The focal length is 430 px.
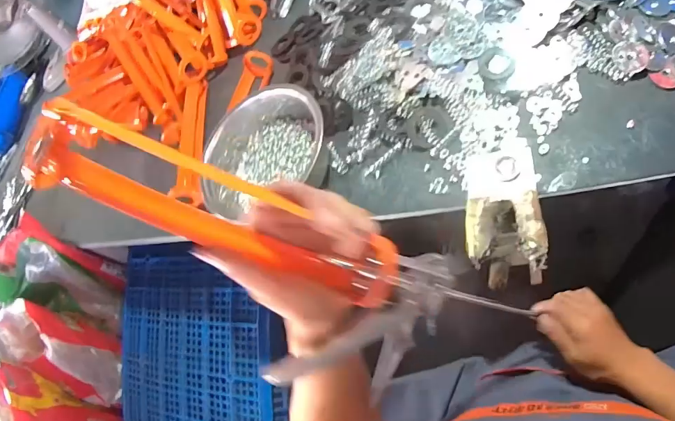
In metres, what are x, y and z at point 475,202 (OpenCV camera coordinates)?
(0.141, -0.007, 0.425)

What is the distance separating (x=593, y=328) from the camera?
1.161ft

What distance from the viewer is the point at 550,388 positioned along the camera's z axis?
386 millimetres

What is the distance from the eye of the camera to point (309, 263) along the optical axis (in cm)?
29.4

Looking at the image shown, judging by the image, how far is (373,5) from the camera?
0.612 m

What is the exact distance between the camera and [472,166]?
0.466 meters

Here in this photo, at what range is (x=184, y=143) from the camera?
2.153ft

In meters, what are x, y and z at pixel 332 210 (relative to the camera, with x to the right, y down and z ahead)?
(-0.003, 0.000, 0.268)

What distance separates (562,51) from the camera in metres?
0.451

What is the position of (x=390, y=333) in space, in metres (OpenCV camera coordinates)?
(0.040, 0.102, 0.344)

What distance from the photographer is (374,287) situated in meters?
0.308

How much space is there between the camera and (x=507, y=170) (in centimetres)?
44.2
